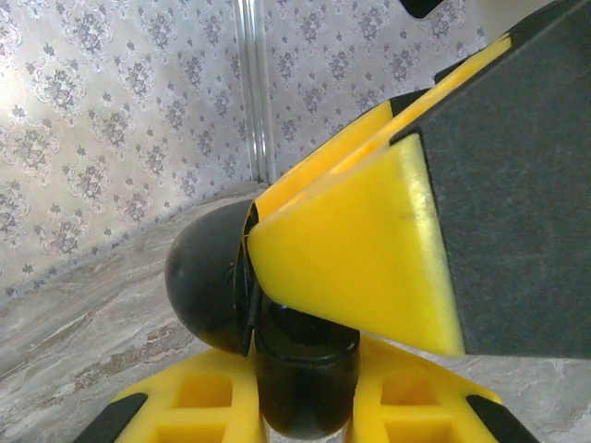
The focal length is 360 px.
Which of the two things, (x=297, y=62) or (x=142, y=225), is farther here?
(x=297, y=62)

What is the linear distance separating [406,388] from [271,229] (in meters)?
0.040

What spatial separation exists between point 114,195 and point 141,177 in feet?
0.177

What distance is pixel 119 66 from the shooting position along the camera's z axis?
52.8cm

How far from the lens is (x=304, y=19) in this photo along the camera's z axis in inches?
25.59

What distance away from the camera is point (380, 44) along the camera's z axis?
596mm

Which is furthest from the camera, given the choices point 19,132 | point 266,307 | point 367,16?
point 367,16

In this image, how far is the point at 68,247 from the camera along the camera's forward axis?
1.696 ft

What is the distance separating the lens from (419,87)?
0.591m

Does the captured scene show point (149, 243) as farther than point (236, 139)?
No

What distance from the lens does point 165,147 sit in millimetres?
624

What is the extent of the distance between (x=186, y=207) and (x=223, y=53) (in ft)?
0.995

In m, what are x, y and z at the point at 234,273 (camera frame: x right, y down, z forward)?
(-0.010, 0.009, 0.063)

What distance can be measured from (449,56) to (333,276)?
604 millimetres

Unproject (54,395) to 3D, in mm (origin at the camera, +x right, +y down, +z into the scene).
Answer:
(-213, 155, 319)

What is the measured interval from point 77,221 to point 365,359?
21.88 inches

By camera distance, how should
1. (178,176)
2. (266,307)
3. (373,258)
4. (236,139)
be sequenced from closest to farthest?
(373,258) → (266,307) → (178,176) → (236,139)

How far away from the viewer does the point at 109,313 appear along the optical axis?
414 mm

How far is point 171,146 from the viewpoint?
63.5cm

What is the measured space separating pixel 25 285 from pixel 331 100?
0.574m

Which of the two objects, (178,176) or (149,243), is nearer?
(149,243)

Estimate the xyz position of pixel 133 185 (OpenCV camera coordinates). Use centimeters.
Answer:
(-26.0, -5.8, 58.6)

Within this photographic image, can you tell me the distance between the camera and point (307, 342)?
0.064 metres
